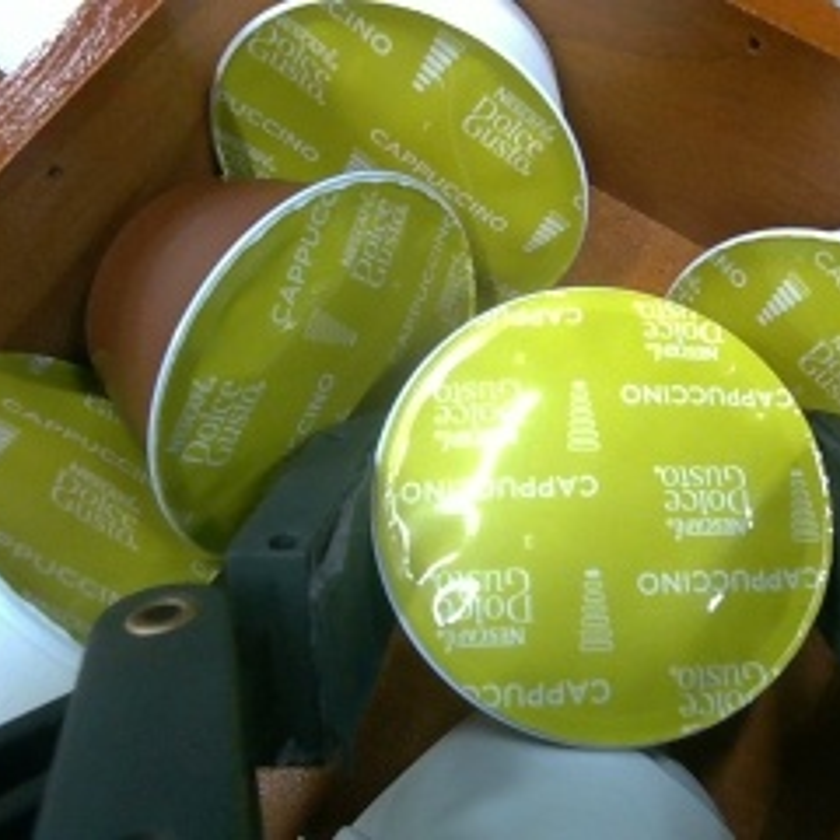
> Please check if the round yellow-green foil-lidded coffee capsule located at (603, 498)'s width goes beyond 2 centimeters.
Yes.
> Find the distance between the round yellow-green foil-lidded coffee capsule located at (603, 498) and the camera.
7 centimeters.
